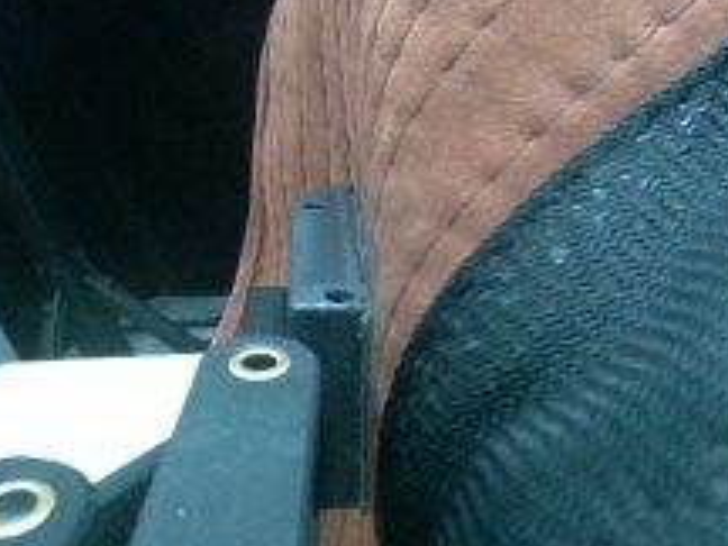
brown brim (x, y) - (534, 8)
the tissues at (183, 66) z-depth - not in the image
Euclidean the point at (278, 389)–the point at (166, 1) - 54.8 inches
